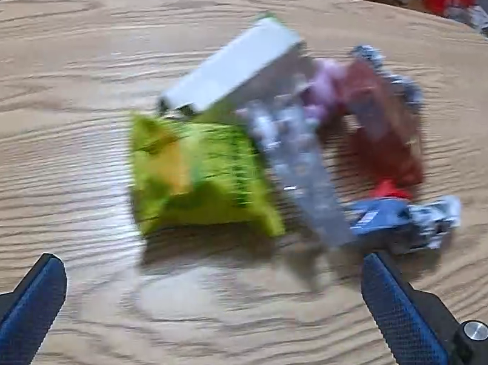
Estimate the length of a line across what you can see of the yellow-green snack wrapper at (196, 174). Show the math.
Actual size: about 7.3 cm
Edges: (132, 174), (264, 175)
Apparent size = sqrt((264 - 132)^2 + (175 - 174)^2) = 132 px
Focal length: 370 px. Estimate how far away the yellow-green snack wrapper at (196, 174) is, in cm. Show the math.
Distance from the camera = focal length * actual size / apparent size = 370 * 7.3 / 132 = 20.5 cm
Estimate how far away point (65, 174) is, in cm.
22.6
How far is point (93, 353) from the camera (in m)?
0.156
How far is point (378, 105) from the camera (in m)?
0.232
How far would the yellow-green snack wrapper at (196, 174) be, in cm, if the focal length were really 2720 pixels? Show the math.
Distance from the camera = focal length * actual size / apparent size = 2720 * 7.3 / 132 = 150.4 cm
